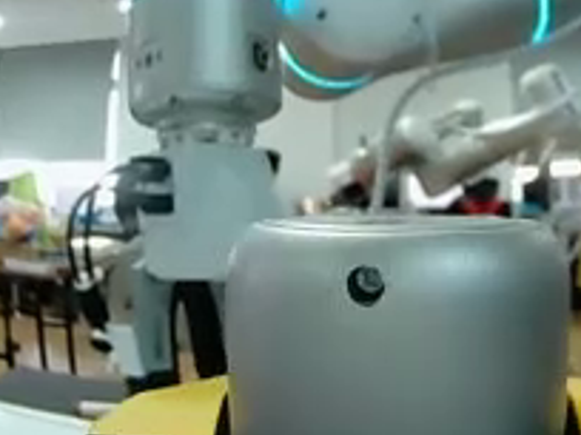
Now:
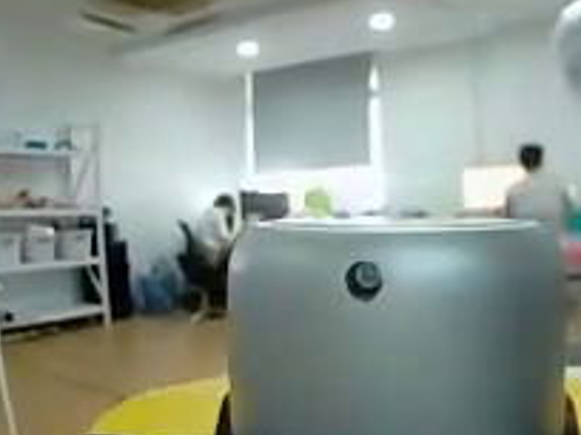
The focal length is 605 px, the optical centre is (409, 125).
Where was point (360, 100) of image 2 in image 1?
[101, 91]
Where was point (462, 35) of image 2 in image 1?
hidden
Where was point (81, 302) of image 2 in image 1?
out of view
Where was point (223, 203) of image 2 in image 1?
out of view
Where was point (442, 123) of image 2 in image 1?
hidden
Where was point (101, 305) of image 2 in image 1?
out of view
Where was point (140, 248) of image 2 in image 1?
out of view
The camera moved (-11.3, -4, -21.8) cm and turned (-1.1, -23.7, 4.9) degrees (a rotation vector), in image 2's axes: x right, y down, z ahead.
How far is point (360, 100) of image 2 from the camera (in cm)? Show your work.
Match in image 1: (101, 91)
Lens distortion: too large to triangulate
Depth by eye ≈ 559.2 cm
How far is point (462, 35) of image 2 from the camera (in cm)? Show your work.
Match in image 1: hidden, so can't triangulate
Depth by eye ≈ 541.5 cm
